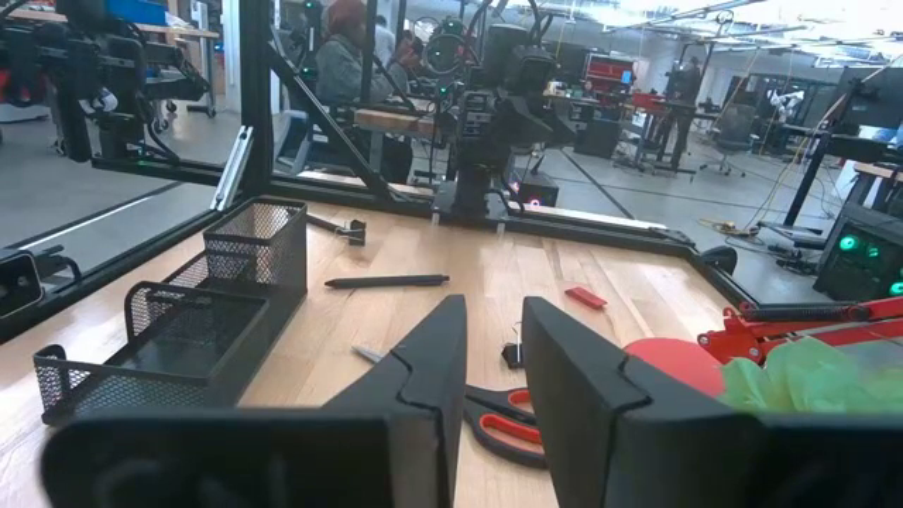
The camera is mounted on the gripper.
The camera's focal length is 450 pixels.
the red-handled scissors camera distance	33 centimeters
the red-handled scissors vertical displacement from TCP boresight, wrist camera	down by 17 centimeters
